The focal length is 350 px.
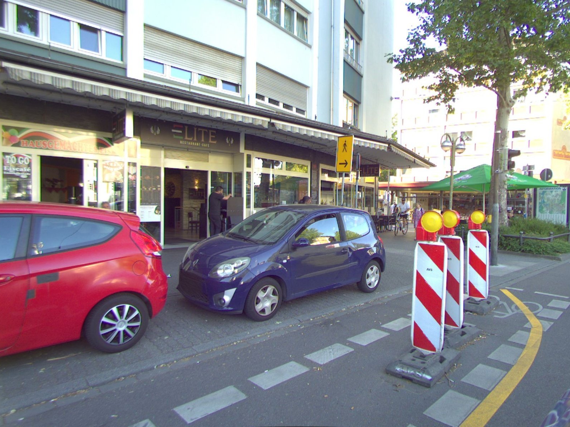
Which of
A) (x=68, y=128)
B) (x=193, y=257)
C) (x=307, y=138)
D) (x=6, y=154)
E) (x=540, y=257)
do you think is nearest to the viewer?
(x=193, y=257)

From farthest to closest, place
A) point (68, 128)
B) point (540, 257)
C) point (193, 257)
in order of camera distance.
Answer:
1. point (540, 257)
2. point (68, 128)
3. point (193, 257)

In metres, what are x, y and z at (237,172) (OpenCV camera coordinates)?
(-1.60, -1.34, 11.90)

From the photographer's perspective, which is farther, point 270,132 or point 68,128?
point 270,132

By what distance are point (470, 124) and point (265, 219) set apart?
31905 mm

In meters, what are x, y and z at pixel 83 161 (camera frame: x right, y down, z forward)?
(-4.70, -1.18, 8.43)

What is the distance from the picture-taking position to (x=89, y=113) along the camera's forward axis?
28.0 ft

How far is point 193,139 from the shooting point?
33.3 ft

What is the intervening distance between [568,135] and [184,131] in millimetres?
33411

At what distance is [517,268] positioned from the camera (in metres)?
8.23

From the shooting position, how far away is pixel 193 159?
11.0 meters

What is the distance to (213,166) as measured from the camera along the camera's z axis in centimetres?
1138

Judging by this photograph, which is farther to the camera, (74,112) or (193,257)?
(74,112)

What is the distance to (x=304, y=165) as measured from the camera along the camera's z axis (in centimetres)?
1407

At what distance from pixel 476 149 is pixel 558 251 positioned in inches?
931

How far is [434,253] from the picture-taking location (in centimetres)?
1054

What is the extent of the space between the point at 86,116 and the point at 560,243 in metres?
13.6

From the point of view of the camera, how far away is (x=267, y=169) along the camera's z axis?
39.4 feet

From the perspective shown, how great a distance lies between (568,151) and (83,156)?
35860 millimetres

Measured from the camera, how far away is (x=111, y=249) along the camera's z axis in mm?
3617

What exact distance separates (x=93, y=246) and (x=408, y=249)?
9.64 metres

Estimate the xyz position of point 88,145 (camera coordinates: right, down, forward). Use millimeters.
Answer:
(-4633, -1545, 8547)

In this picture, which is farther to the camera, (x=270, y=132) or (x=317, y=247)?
(x=270, y=132)
